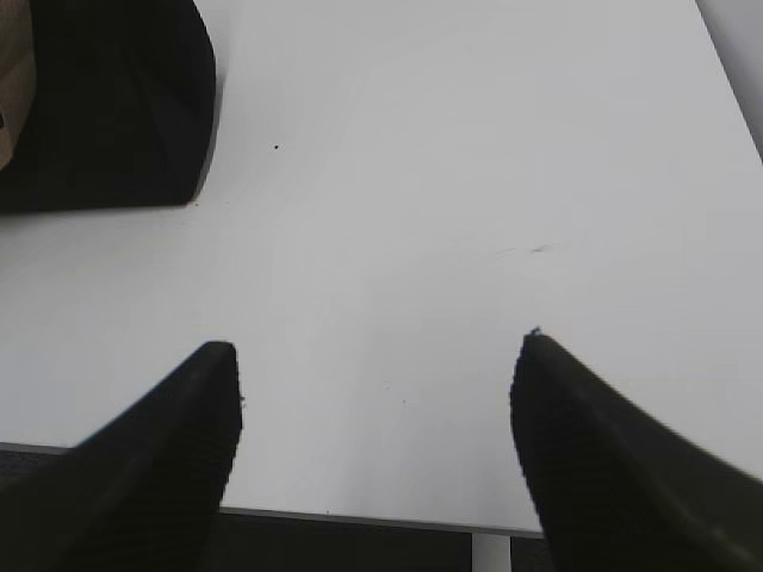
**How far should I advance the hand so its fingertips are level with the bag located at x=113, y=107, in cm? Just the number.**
28

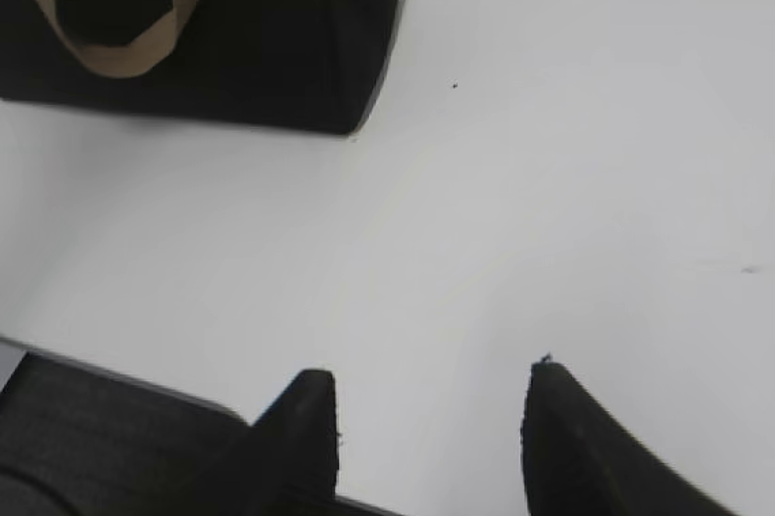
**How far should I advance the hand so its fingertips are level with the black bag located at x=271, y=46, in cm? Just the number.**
29

